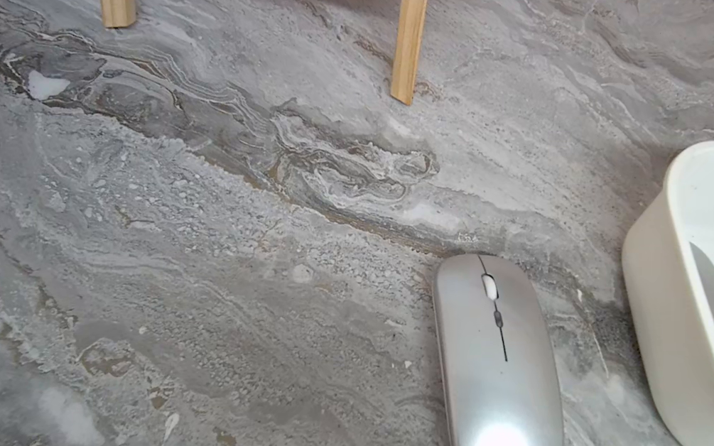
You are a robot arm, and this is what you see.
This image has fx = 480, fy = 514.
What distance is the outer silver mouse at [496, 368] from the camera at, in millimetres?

208 mm

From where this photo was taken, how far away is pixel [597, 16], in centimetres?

38.9 cm

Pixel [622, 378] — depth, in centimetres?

23.5 cm

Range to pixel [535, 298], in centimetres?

23.4 cm

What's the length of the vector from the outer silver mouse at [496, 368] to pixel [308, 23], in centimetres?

25.3 cm

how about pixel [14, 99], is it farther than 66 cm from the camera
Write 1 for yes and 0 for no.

0

